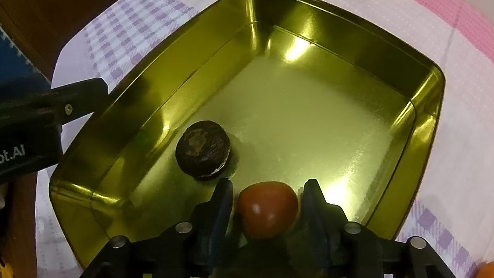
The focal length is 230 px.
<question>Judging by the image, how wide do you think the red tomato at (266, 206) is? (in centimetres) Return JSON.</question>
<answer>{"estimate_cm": 2.9}</answer>
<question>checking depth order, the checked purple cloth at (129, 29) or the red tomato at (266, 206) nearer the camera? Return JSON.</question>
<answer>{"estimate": "red tomato"}</answer>
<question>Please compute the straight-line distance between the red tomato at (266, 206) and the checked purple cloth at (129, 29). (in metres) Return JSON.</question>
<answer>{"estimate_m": 0.269}</answer>
